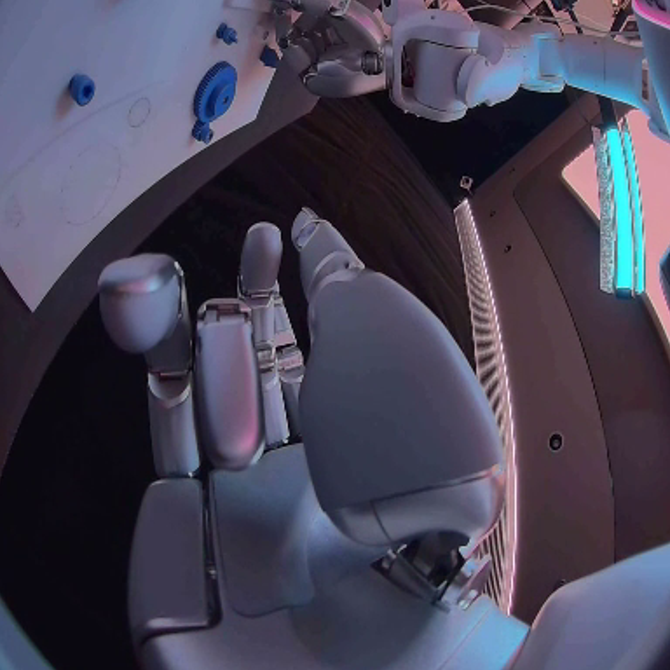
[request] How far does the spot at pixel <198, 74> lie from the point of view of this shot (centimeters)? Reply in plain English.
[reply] The spot at pixel <198, 74> appears at a camera distance of 14.3 cm.
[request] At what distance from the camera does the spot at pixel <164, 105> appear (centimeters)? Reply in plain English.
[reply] The spot at pixel <164, 105> sits 13.5 cm from the camera.
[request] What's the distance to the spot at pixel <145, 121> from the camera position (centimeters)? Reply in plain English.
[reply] The depth of the spot at pixel <145, 121> is 12.6 cm.
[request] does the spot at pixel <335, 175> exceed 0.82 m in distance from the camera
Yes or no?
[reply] Yes.
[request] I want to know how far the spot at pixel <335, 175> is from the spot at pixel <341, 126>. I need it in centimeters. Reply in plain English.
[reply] Measured in 3D, the distance from the spot at pixel <335, 175> to the spot at pixel <341, 126> is 53.6 cm.
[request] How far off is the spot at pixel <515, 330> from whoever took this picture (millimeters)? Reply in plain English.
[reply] The distance from the camera to the spot at pixel <515, 330> is 1374 mm.
